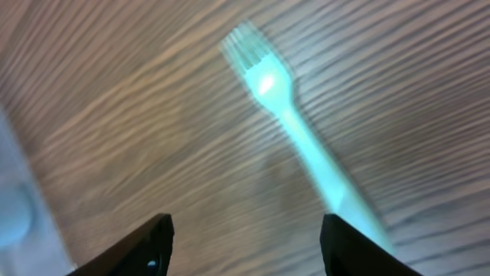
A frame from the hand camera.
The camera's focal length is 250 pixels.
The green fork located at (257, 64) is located 10.1 cm from the end effector's fingertips.
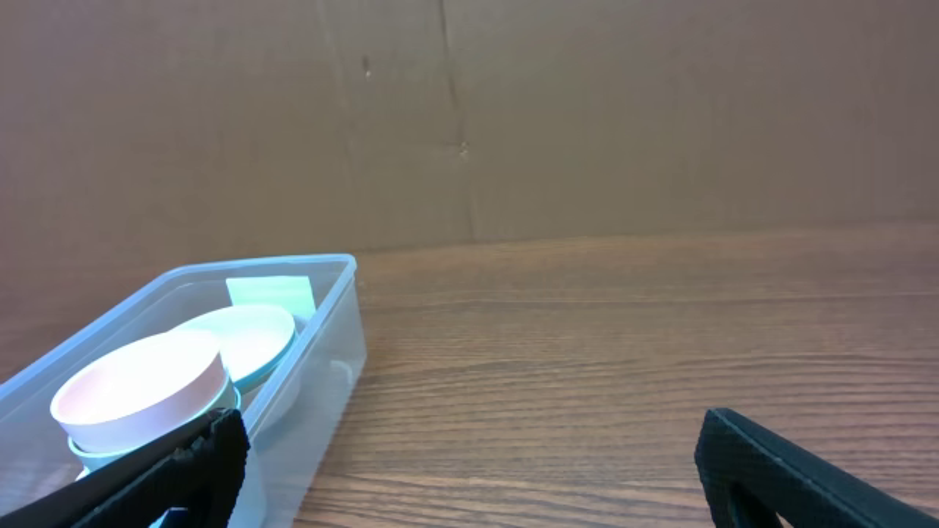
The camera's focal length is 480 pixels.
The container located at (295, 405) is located 22.8 cm from the end effector's fingertips.
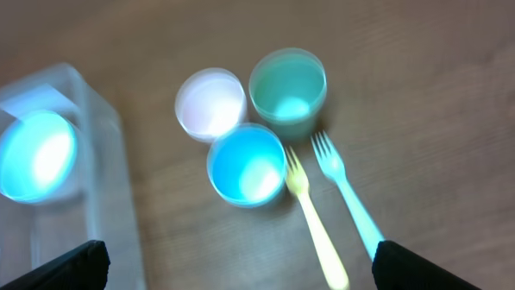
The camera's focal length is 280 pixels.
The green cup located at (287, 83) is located 27.5 cm from the end effector's fingertips.
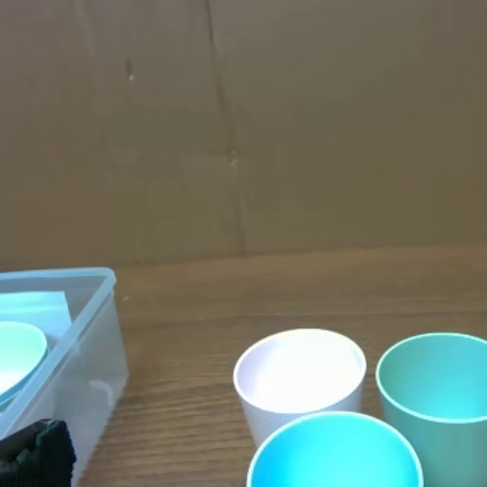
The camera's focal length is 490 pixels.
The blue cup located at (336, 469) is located 17.2 cm from the end effector's fingertips.
